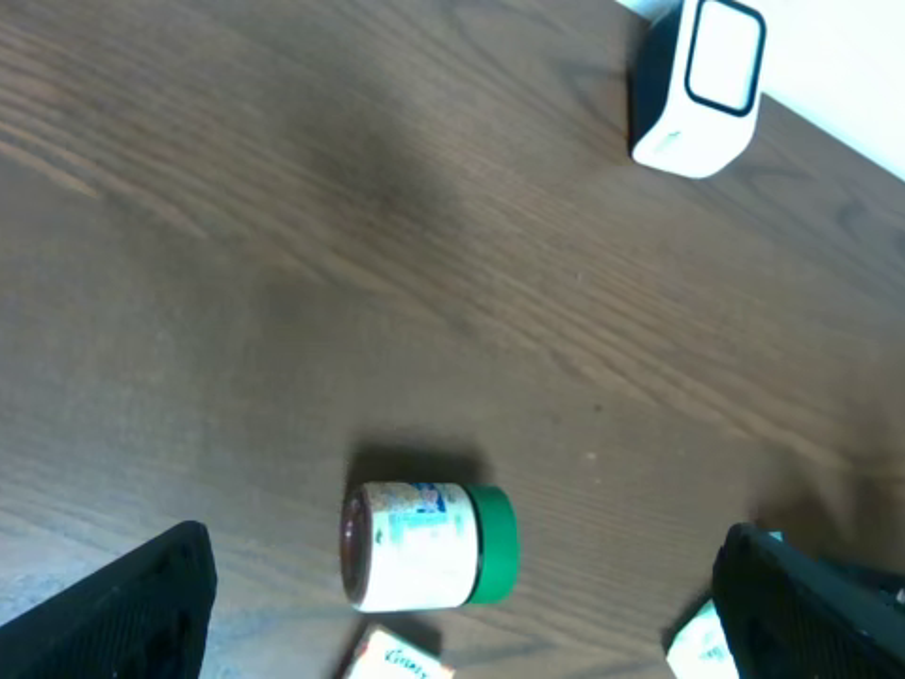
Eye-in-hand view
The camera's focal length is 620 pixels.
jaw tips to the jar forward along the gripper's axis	162 mm.
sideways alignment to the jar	17 mm left.
